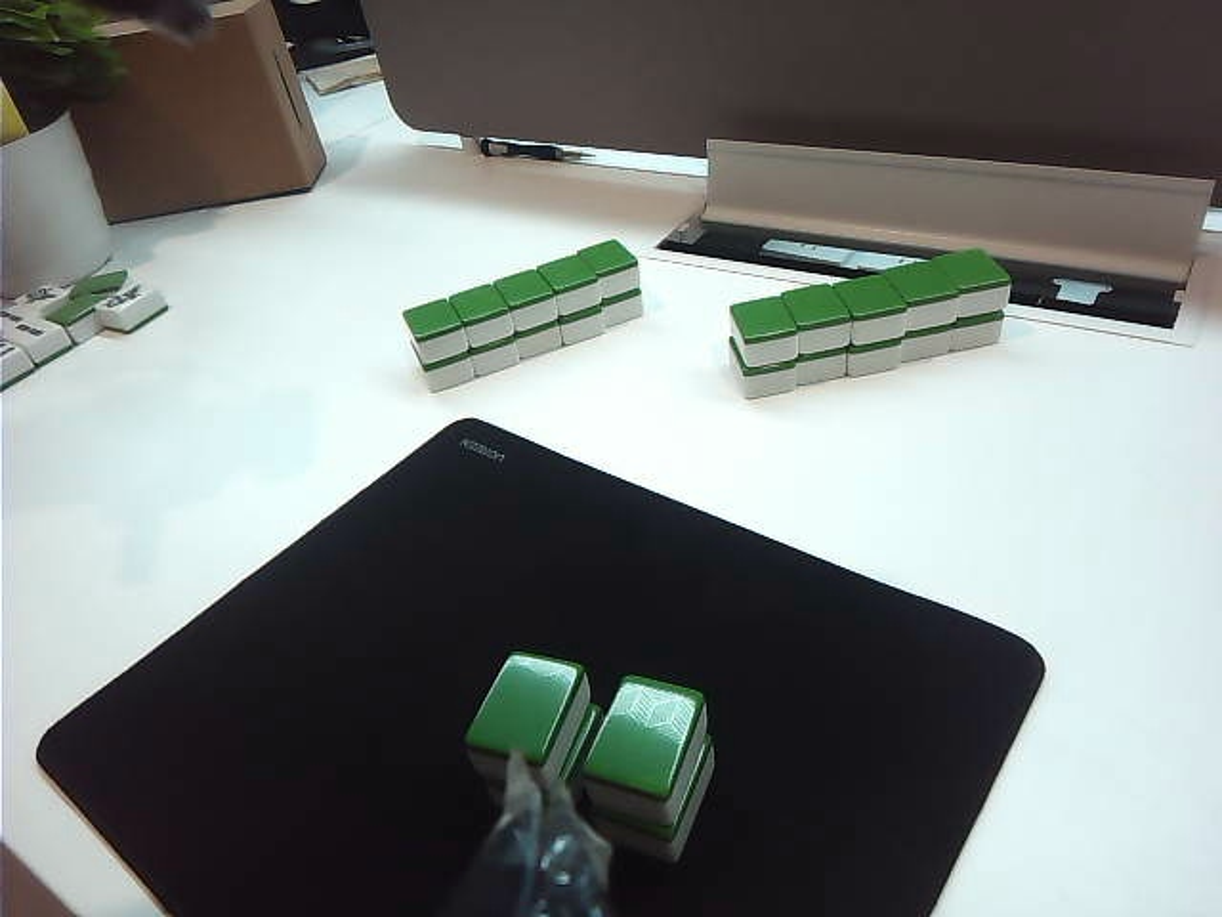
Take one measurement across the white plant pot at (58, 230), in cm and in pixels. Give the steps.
True size: about 12.7 cm
Edges: (24, 138), (61, 282)
Apparent size = sqrt((61 - 24)^2 + (282 - 138)^2) = 149 px
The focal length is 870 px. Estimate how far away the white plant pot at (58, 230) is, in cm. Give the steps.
Depth = focal length * true size / apparent size = 870 * 12.7 / 149 = 74.2 cm
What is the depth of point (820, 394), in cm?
53.4
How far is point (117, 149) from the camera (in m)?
0.876
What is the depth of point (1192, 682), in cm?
35.1
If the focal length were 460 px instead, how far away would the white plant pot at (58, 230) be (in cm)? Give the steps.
Depth = focal length * true size / apparent size = 460 * 12.7 / 149 = 39.2 cm
